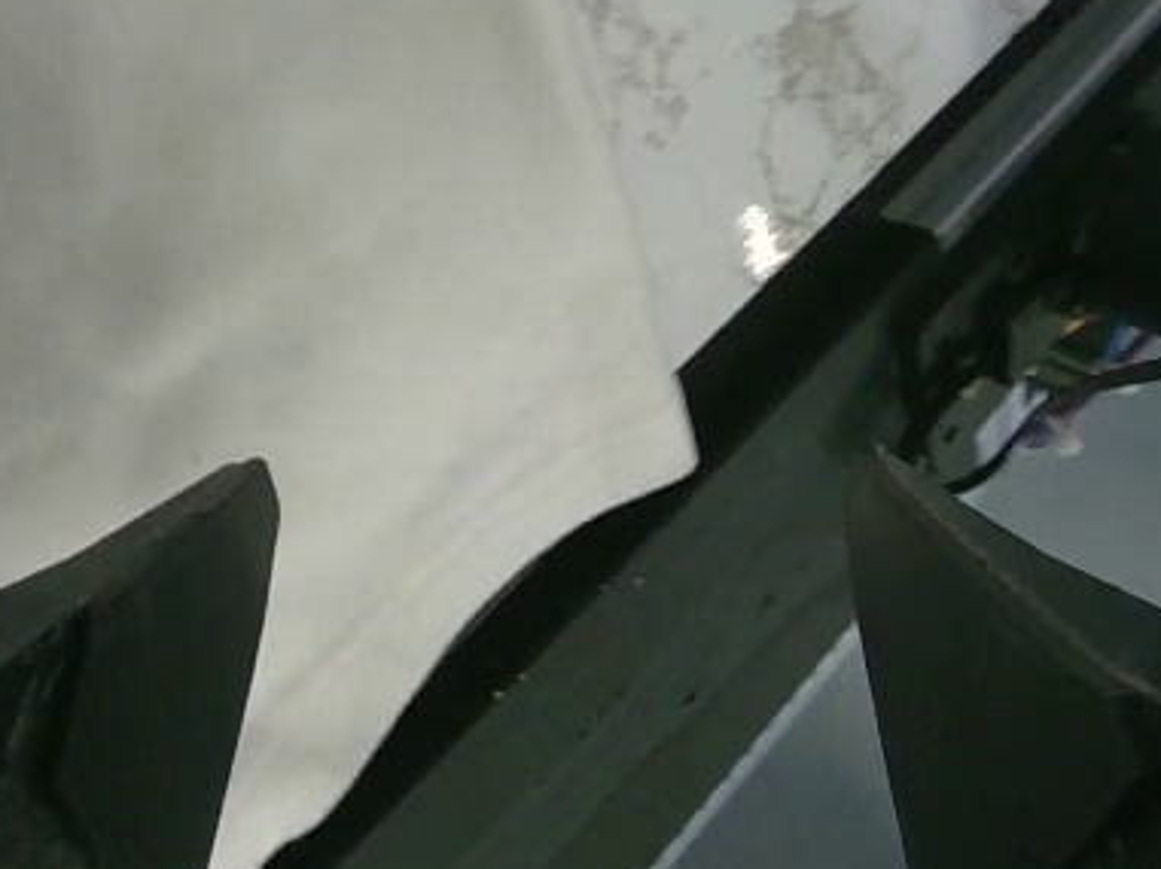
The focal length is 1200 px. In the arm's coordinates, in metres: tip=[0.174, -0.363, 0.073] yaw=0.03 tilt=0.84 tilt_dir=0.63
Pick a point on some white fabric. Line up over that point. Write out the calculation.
White fabric: pixel (83, 120)
Where the gripper would land: (278, 317)
Offset right in the image ≈ -0.026 m
Offset up in the image ≈ 0.038 m
Image right, in the arm's axes = (cos(yaw), sin(yaw)) = (cos(0.03), sin(0.03)) = (1.000, 0.030)
Image up, in the arm's axes = (-sin(yaw), cos(yaw)) = (-0.030, 1.000)
Move = offset right · image right + offset up · image up = -0.026 · (1.000, 0.030) + 0.038 · (-0.030, 1.000) = (-0.027, 0.037) m
Target = tip + move = (0.174, -0.363) + (-0.027, 0.037) = (0.147, -0.326) m
Distance to move = √((-0.027)² + 0.037²) = 0.046 m
Already lined up (within 0.02 m)? 0.046 ≥ 0.02, so no
